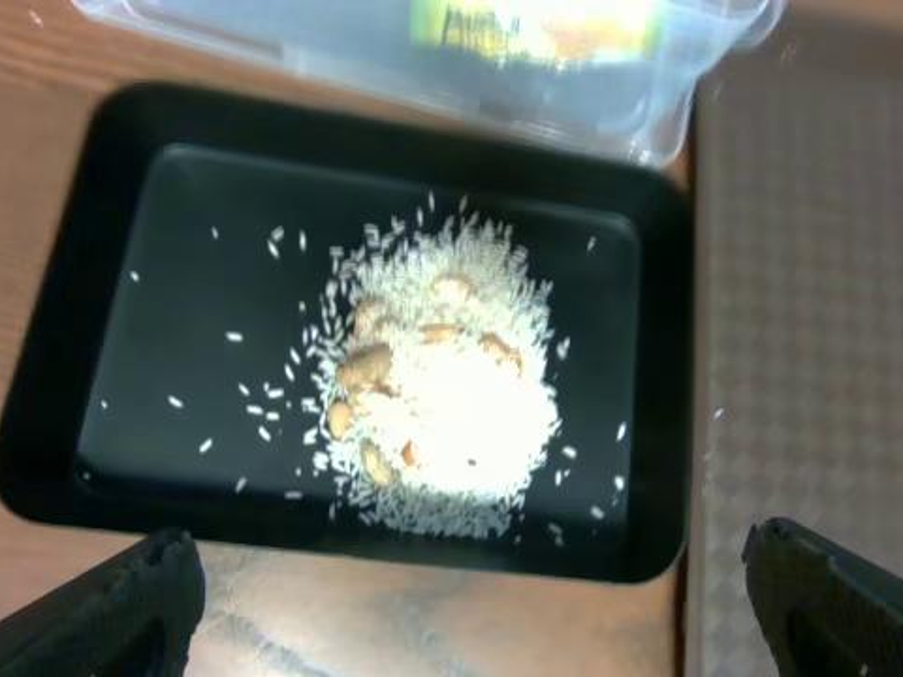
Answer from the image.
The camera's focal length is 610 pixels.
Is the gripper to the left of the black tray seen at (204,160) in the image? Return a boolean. False
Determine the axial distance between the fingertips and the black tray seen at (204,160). 23.5 centimeters.
